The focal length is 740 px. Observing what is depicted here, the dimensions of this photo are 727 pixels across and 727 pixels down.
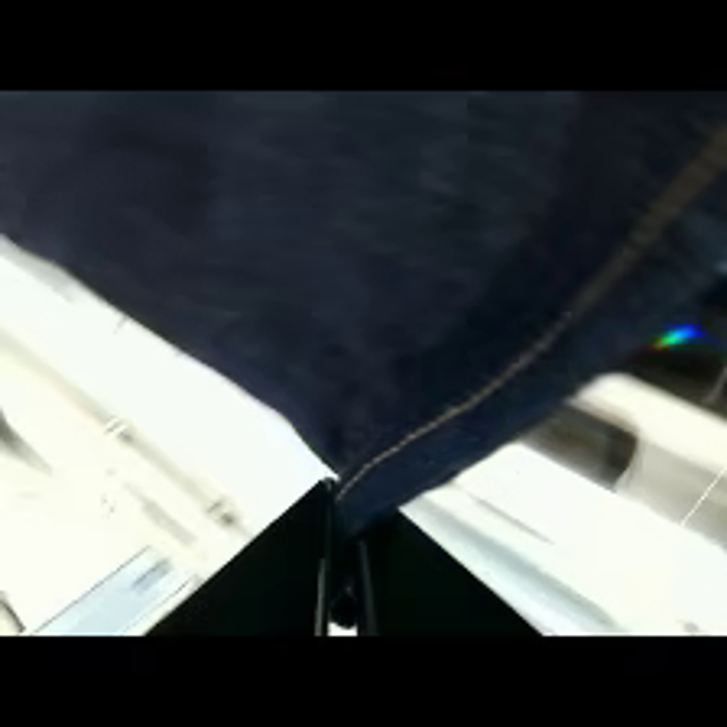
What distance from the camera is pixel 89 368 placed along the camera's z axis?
0.338 metres

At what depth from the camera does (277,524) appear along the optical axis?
13.9cm

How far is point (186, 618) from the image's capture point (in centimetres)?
10.4

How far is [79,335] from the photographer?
0.330 meters

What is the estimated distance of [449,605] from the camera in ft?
0.353

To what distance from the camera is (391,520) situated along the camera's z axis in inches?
5.50

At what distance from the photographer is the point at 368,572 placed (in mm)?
124

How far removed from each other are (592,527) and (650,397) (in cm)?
4.4

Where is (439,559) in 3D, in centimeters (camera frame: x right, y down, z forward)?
(2.1, 2.6, 12.4)

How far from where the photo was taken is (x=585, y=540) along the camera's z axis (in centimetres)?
20.6

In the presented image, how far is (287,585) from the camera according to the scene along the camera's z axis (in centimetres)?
11.4

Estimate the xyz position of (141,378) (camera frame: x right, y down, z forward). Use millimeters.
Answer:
(-74, -10, 315)

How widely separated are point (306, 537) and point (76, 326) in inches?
9.04

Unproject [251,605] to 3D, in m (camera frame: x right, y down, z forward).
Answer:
(-0.009, 0.029, 0.107)
